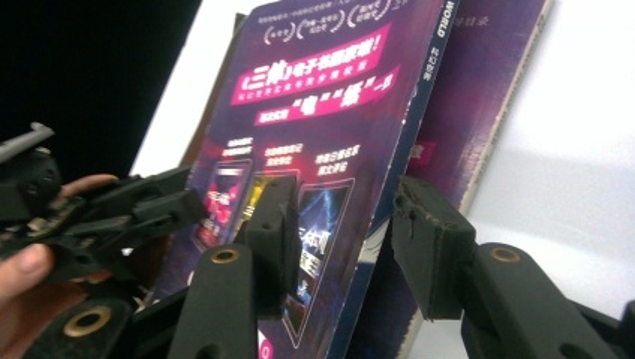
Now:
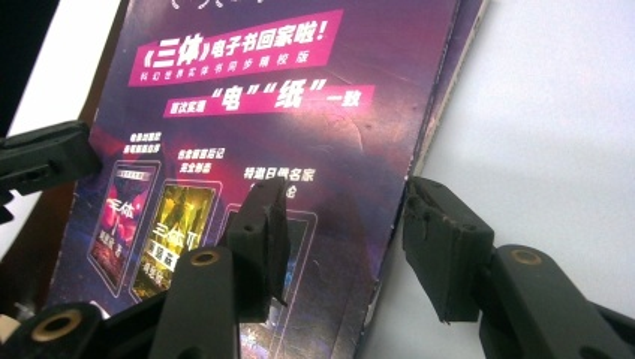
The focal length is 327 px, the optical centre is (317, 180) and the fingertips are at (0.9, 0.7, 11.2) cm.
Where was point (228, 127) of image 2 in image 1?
[305, 127]
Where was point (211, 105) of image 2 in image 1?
[292, 112]
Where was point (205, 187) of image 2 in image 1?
[286, 175]
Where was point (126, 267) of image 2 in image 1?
[222, 242]
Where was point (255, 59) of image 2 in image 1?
[327, 73]
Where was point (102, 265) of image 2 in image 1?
[203, 243]
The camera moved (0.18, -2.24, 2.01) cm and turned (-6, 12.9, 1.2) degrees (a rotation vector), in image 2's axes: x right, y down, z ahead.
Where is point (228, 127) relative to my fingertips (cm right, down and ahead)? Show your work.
Match in image 1: (305, 127)
Lens distortion: small
With the camera's turn undone = (305, 127) rotated by (6, -12.9, -1.2) degrees = (227, 90)
Shift in y = 90 - 127 = -37 px
Pixels from centre = 90 - 180 = -90 px
Depth = (focal length × move down - pixels from centre × move ahead) / shift = (327 × (-2.24) - (-90) × 2.01) / (-37) = (-732.48 - (-180.9)) / (-37) = -551.58 / (-37) = 14.9 cm
Right of the camera = (x - centre x) × depth / focal length = (228 - 317) × 14.9 / 327 = -4.1 cm
Down from the camera = (y - centre y) × depth / focal length = (127 - 180) × 14.9 / 327 = -2.4 cm
Offset = (right, down, depth) - fingertips = (-4.1, -2.4, 14.9) - (0.9, 0.7, 11.2) = (-5.0, -3.1, 3.7) cm
Between the fingers? no
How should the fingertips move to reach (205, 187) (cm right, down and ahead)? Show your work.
Match in image 1: (286, 175)
Lens distortion: small
With the camera's turn undone = (286, 175) rotated by (6, -12.9, -1.2) degrees = (208, 141)
Shift in y = 141 - 187 = -46 px
Pixels from centre = 141 - 180 = -39 px
Depth = (focal length × move down - pixels from centre × move ahead) / shift = (327 × (-2.24) - (-39) × 2.01) / (-46) = (-732.48 - (-78.39)) / (-46) = -654.09 / (-46) = 14.2 cm
Right of the camera = (x - centre x) × depth / focal length = (205 - 317) × 14.2 / 327 = -4.9 cm
Down from the camera = (y - centre y) × depth / focal length = (187 - 180) × 14.2 / 327 = 0.3 cm
Offset = (right, down, depth) - fingertips = (-4.9, 0.3, 14.2) - (0.9, 0.7, 11.2) = (-5.8, -0.4, 3.0) cm
Between the fingers? no
